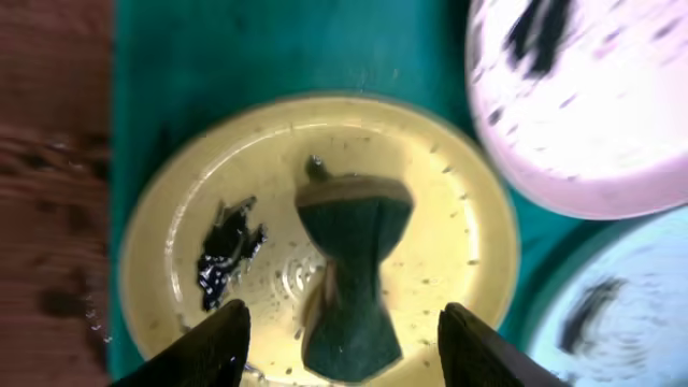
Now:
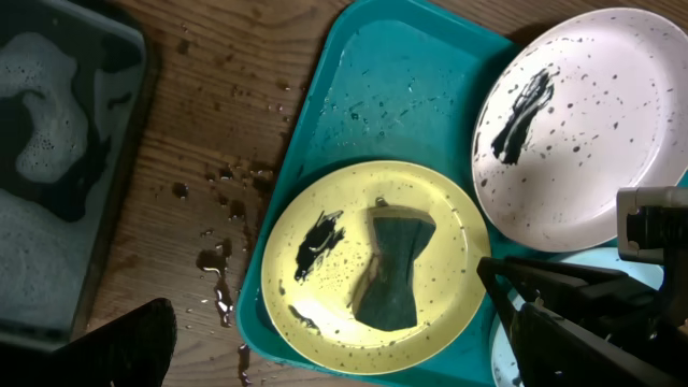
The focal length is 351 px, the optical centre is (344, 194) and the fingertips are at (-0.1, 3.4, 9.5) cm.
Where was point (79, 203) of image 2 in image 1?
out of view
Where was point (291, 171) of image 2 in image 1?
[140, 139]
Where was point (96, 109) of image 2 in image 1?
out of view
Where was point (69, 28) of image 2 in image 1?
out of view
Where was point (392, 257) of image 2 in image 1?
[342, 268]
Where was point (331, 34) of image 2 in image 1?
out of view
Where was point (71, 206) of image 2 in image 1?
out of view
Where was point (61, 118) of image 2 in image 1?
out of view
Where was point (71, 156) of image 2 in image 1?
out of view
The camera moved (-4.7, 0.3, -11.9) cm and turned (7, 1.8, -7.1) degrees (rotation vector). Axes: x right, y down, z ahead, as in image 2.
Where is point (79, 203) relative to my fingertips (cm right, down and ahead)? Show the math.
Same point in image 1: out of view, so can't triangulate
Depth by eye ≈ 25.1 cm
Right of the camera ≈ -19.3 cm
Down from the camera ≈ 0.7 cm
From the fingertips = (right, down, depth) − fingertips = (-19.3, 0.7, 25.1) − (-0.1, 3.4, 9.5) = (-19.2, -2.7, 15.6) cm
Between the fingers? no
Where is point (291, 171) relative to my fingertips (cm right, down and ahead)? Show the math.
Same point in image 1: (140, 139)
Lens distortion: small
Corrected for the turn = (140, 139) rotated by (-7, -1.8, 7.1) degrees = (134, 156)
Parallax in x = 134 − 291 = -157 px
Pixels from centre = 134 − 344 = -210 px
Depth = (focal length × move right − pixels from centre × move ahead) / parallax = (351 × (-4.7) − (-210) × (-11.9)) / (-157) = (-1649.7 − 2499) / (-157) = -4148.7 / (-157) = 26.4 cm
Right of the camera = (x − centre x) × depth / focal length = (291 − 344) × 26.4 / 351 = -4.0 cm
Down from the camera = (y − centre y) × depth / focal length = (171 − 194) × 26.4 / 351 = -1.7 cm
From the fingertips = (right, down, depth) − fingertips = (-4.0, -1.7, 26.4) − (-0.1, 3.4, 9.5) = (-3.9, -5.1, 16.9) cm
Between the fingers? no
